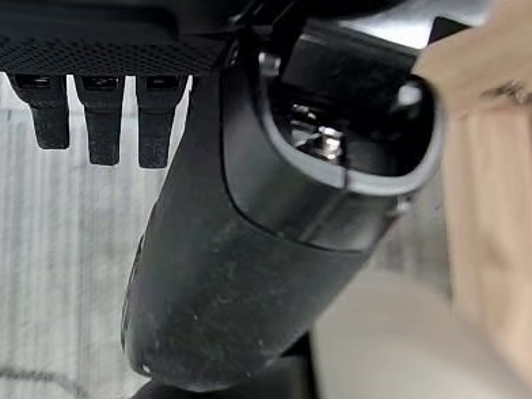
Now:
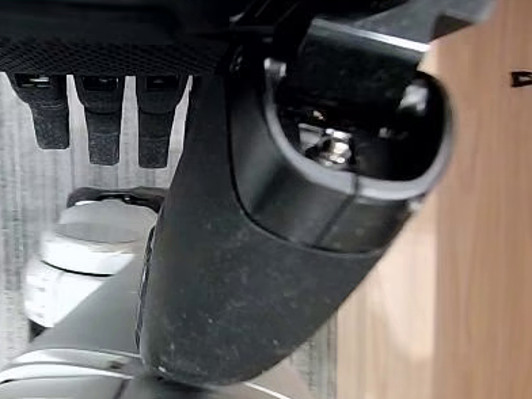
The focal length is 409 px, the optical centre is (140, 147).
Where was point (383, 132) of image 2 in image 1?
on the gripper
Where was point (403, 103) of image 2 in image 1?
on the gripper
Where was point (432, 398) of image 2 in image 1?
out of view
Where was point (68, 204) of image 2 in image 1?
hidden
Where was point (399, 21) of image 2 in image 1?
on the gripper
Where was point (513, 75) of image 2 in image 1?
out of view
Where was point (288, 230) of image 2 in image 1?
on the gripper
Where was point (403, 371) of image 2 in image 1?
out of view
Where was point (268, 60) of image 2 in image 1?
on the gripper
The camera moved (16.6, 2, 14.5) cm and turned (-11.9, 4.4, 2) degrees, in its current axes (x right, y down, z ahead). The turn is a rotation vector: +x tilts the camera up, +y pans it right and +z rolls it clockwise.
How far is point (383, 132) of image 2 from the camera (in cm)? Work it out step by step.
In image 1: it moves with the camera, so can't triangulate
Depth by eye ≈ 7.0 cm
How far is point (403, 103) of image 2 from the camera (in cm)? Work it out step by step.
In image 1: it moves with the camera, so can't triangulate
Depth by eye ≈ 6.8 cm
